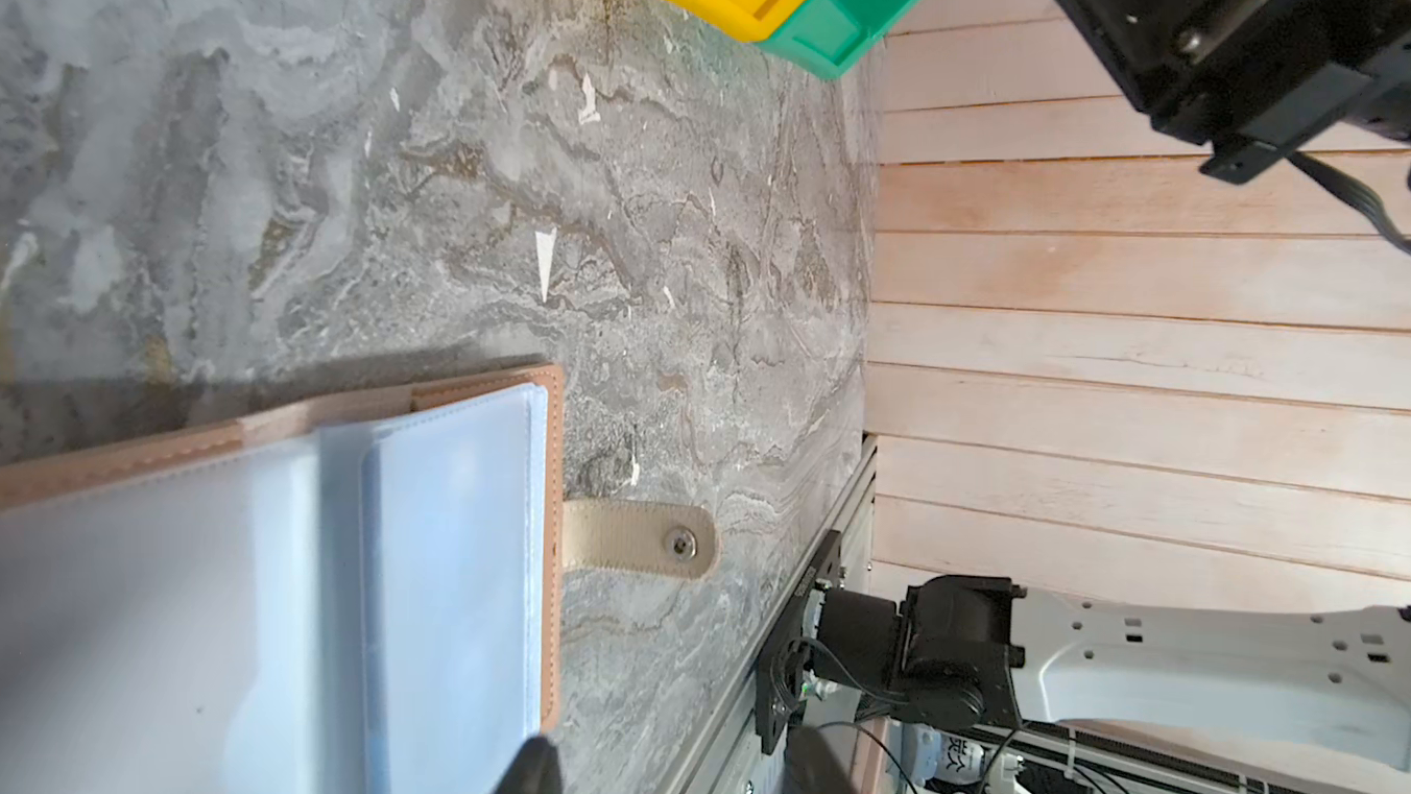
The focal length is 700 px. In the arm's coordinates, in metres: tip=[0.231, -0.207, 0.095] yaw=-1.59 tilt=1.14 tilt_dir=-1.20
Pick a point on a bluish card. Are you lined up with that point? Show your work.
Bluish card: at (450, 579)
Going straight down, the gripper lands at: (294, 653)
Gap right in the image ≈ 0.035 m
Gap up in the image ≈ 0.001 m
Image right, in the arm's axes = (cos(yaw), sin(yaw)) = (cos(-1.59), sin(-1.59)) = (-0.019, -1.000)
Image up, in the arm's axes = (-sin(yaw), cos(yaw)) = (1.000, -0.019)
Move = gap right × image right + gap up × image up = 0.035 × (-0.019, -1.000) + 0.001 × (1.000, -0.019) = (0.000, -0.035) m
Goal = tip + move = (0.231, -0.207) + (0.000, -0.035) = (0.231, -0.242) m
Length of the move = √(0.000² + (-0.035)²) = 0.035 m
Lined up (within 0.02 m)? 0.035 ≥ 0.02, so no
